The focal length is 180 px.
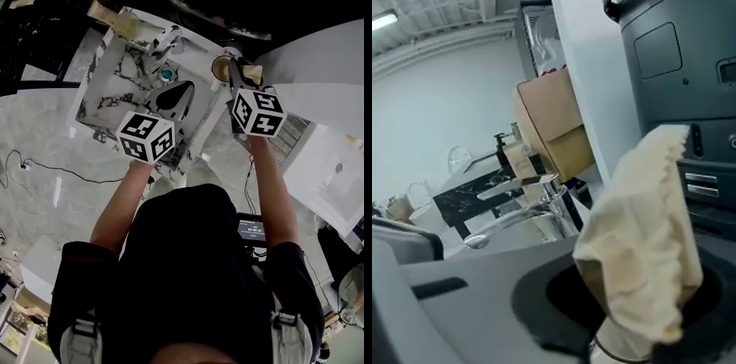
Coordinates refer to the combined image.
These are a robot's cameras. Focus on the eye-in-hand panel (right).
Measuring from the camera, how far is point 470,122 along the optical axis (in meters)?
3.03

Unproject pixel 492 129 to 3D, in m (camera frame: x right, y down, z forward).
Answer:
(-1.036, -0.793, 3.131)

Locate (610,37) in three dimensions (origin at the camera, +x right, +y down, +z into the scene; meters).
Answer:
(0.188, -0.605, 0.605)

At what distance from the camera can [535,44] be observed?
1.32m

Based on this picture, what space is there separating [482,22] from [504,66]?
805 mm

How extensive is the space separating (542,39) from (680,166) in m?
1.51

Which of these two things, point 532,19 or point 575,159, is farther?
point 532,19

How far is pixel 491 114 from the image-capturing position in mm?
3064

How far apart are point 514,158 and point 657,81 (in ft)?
1.33

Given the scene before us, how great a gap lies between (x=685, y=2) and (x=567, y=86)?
577mm

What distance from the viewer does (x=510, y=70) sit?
9.677 ft

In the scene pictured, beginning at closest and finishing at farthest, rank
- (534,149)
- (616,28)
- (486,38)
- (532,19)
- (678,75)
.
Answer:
1. (678,75)
2. (616,28)
3. (534,149)
4. (532,19)
5. (486,38)

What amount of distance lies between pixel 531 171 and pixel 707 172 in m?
0.43

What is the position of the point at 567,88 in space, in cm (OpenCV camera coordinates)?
(3.8, -39.3, 74.2)

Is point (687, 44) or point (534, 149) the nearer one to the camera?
point (687, 44)

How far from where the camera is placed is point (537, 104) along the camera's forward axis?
2.430 feet

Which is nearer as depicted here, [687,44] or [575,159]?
[687,44]

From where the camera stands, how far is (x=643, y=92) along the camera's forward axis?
0.45 meters

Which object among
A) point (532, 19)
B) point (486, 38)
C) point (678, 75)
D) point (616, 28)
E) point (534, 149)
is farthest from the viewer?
point (486, 38)

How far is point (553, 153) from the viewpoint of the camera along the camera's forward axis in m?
0.84

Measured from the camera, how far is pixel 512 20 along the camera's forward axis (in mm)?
2371

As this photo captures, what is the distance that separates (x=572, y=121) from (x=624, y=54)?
0.38 meters

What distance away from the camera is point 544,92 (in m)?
0.73
